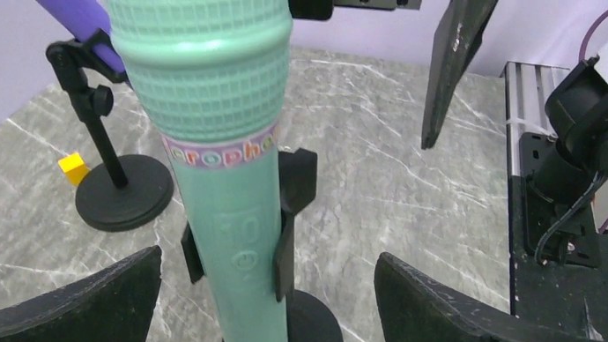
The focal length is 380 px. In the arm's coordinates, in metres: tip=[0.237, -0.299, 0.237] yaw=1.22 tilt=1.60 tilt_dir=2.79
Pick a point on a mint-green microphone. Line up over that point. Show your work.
Mint-green microphone: at (202, 48)
Going straight down, the gripper lands at: (267, 258)
Gap right in the picture ≈ -0.008 m
Gap up in the picture ≈ -0.003 m
Picture right, in the arm's axes = (cos(yaw), sin(yaw)) = (cos(1.22), sin(1.22)) = (0.344, 0.939)
Picture up, in the arm's axes = (-sin(yaw), cos(yaw)) = (-0.939, 0.344)
Move = gap right × picture right + gap up × picture up = -0.008 × (0.344, 0.939) + (-0.003) × (-0.939, 0.344) = (0.000, -0.009) m
Goal = tip + move = (0.237, -0.299) + (0.000, -0.009) = (0.237, -0.308) m
Length of the move = √(0.000² + (-0.009)²) = 0.009 m
Lined up before the move (within 0.02 m)? 0.009 < 0.02, so yes
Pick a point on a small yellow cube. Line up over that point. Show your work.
Small yellow cube: at (74, 167)
Going straight down, the gripper lands at: (267, 258)
Gap right in the picture ≈ -0.262 m
Gap up in the picture ≈ 0.260 m
Picture right, in the arm's axes = (cos(yaw), sin(yaw)) = (cos(1.22), sin(1.22)) = (0.344, 0.939)
Picture up, in the arm's axes = (-sin(yaw), cos(yaw)) = (-0.939, 0.344)
Move = gap right × picture right + gap up × picture up = -0.262 × (0.344, 0.939) + 0.260 × (-0.939, 0.344) = (-0.334, -0.157) m
Goal = tip + move = (0.237, -0.299) + (-0.334, -0.157) = (-0.097, -0.456) m
Length of the move = √((-0.334)² + (-0.157)²) = 0.369 m
Lined up before the move (within 0.02 m)? 0.369 ≥ 0.02, so no
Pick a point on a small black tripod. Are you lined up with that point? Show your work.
Small black tripod: at (123, 191)
Going straight down, the gripper lands at: (267, 258)
Gap right in the picture ≈ -0.194 m
Gap up in the picture ≈ 0.226 m
Picture right, in the arm's axes = (cos(yaw), sin(yaw)) = (cos(1.22), sin(1.22)) = (0.344, 0.939)
Picture up, in the arm's axes = (-sin(yaw), cos(yaw)) = (-0.939, 0.344)
Move = gap right × picture right + gap up × picture up = -0.194 × (0.344, 0.939) + 0.226 × (-0.939, 0.344) = (-0.279, -0.104) m
Goal = tip + move = (0.237, -0.299) + (-0.279, -0.104) = (-0.042, -0.403) m
Length of the move = √((-0.279)² + (-0.104)²) = 0.298 m
Lined up (within 0.02 m)? 0.298 ≥ 0.02, so no
